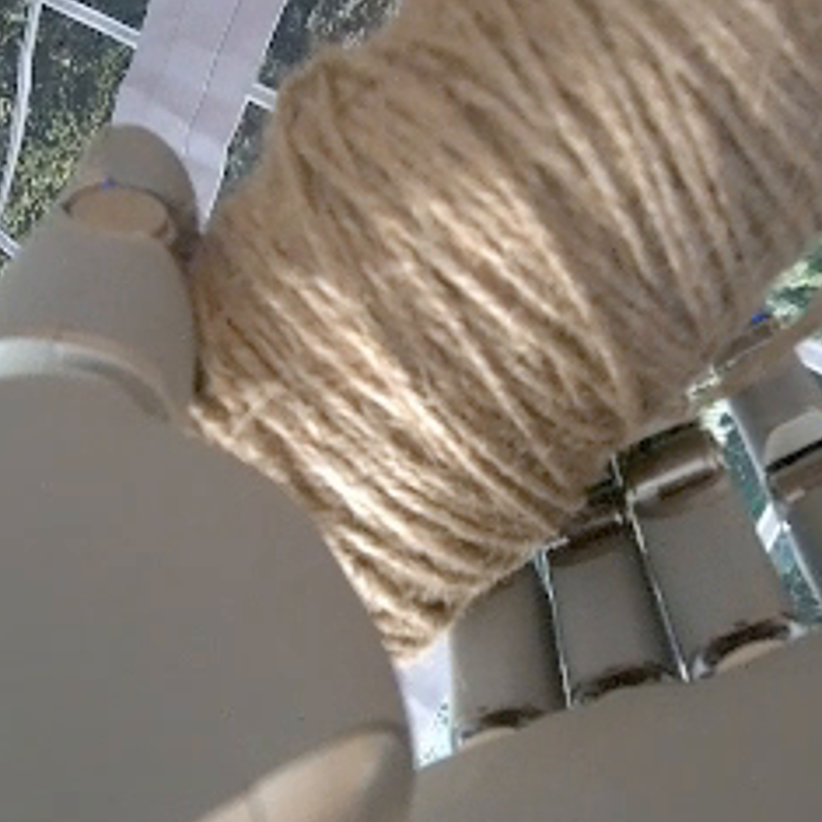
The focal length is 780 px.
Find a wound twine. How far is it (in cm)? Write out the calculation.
Position in the image: (550, 176)
Edge pixels: (331, 54), (699, 376)
Size in pixels = √((699 - 331)² + (376 - 54)²) = 489 px
Real size ≈ 5.8 cm
Depth = focal length × real size / size in pixels = 780 × 5.8 / 489 = 9.3 cm
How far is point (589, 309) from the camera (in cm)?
8.9
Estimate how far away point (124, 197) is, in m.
0.097
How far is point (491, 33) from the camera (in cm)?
8.6
